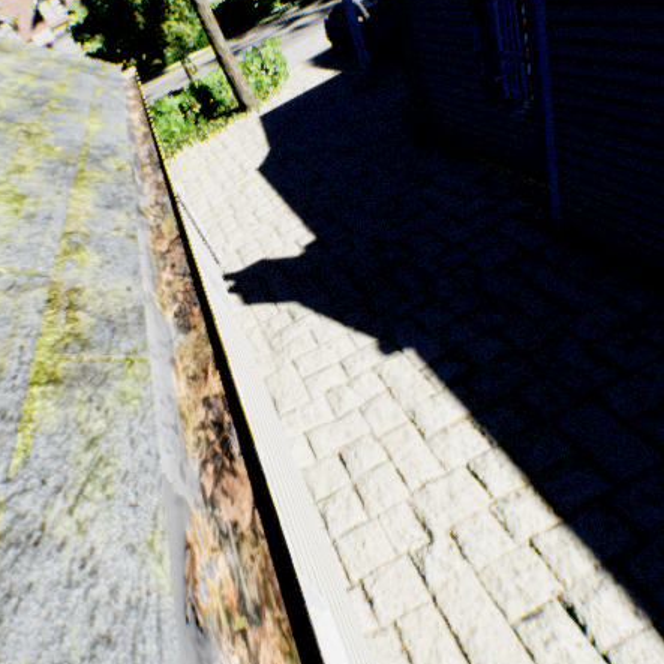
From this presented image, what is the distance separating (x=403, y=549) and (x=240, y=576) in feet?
11.6

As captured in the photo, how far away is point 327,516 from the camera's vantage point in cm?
467

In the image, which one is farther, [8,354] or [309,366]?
[309,366]

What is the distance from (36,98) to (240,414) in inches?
156

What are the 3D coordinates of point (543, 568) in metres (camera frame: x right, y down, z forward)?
(1.52, 1.72, 3.88)

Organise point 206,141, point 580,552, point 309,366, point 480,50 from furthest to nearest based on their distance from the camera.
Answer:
1. point 206,141
2. point 480,50
3. point 309,366
4. point 580,552

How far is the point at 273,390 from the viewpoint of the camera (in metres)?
6.00

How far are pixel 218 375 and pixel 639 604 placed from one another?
356 centimetres

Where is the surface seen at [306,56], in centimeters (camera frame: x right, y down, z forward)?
(-99, -1054, 1743)

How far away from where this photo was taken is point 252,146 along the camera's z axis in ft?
41.2

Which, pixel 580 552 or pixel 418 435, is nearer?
pixel 580 552

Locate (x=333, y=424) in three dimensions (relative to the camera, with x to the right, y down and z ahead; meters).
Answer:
(-0.01, 0.99, 5.35)

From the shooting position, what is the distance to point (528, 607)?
375 cm

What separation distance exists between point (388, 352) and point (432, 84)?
5217 millimetres

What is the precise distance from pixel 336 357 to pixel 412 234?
8.09 ft

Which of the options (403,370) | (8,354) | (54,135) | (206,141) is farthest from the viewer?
(206,141)

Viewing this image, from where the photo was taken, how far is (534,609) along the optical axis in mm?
3732

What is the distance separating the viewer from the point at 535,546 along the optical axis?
400 cm

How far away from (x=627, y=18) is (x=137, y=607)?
16.7 feet

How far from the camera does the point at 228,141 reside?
13.6 m

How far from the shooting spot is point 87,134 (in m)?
3.15

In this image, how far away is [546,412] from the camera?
4.70m
